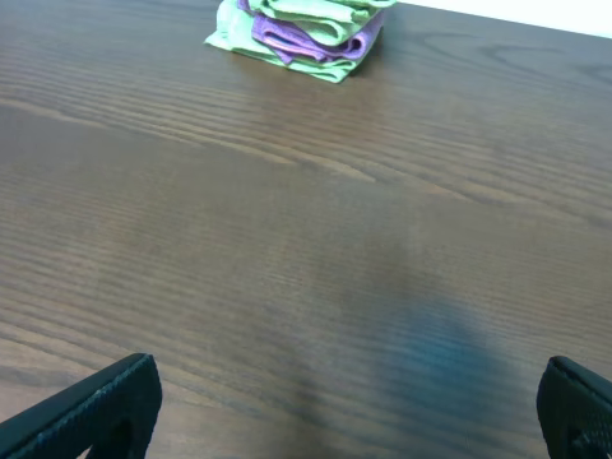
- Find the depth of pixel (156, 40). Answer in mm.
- Around 444 millimeters.
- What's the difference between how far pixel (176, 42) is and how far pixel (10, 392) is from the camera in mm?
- Around 226 millimeters.
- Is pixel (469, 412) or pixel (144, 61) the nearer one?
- Pixel (469, 412).
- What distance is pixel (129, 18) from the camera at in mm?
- Around 474 millimeters.
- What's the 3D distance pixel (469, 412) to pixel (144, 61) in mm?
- Around 408 millimeters.
